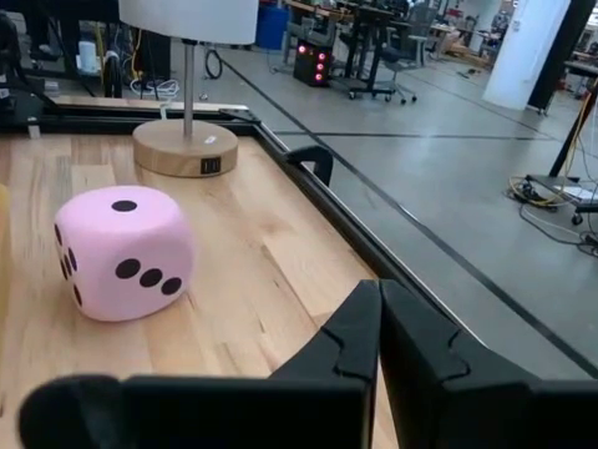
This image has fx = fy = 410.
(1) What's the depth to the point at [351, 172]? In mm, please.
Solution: 2807
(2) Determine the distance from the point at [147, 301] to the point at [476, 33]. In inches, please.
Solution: 248.4
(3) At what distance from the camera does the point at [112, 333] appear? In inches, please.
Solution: 12.4
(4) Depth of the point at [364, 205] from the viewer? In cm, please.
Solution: 241.3
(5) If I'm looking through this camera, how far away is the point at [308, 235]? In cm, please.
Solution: 47.3
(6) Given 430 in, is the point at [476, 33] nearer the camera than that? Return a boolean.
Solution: true
